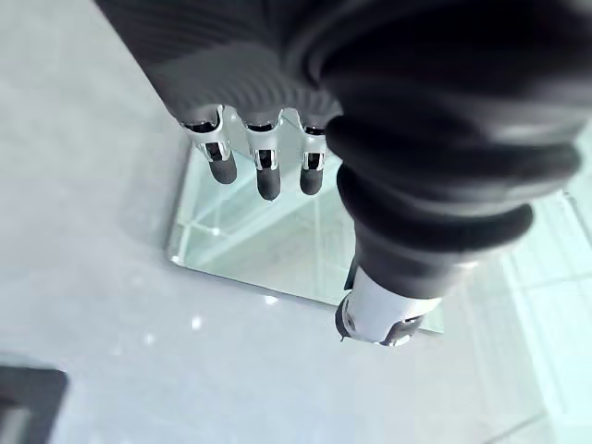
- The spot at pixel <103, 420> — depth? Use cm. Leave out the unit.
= 15.8
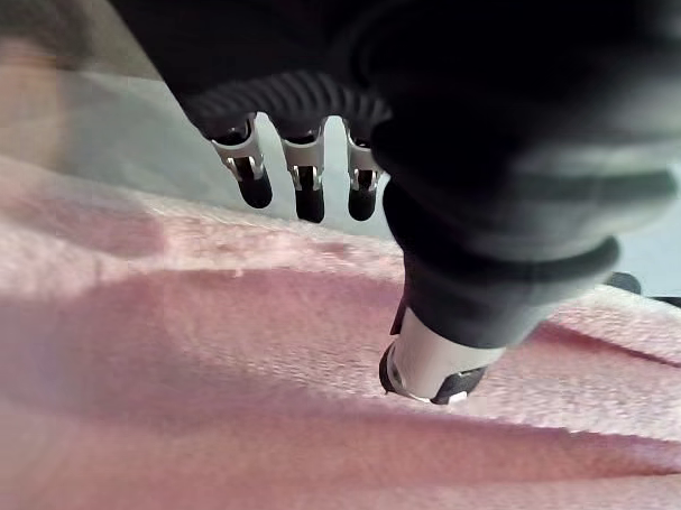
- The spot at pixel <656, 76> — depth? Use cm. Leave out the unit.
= 4.2
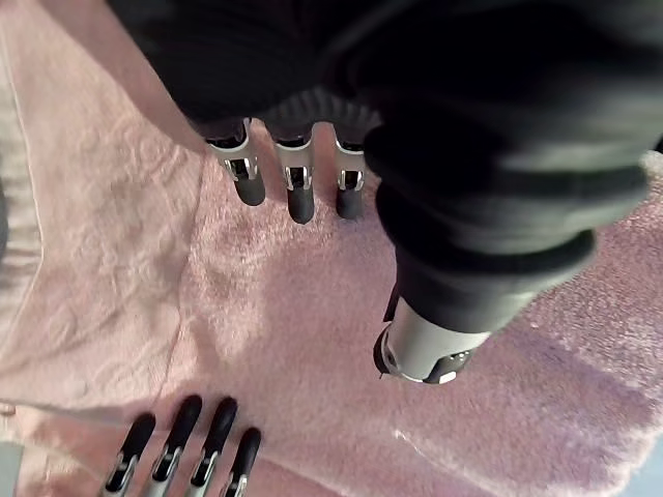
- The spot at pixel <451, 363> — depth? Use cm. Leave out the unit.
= 9.4
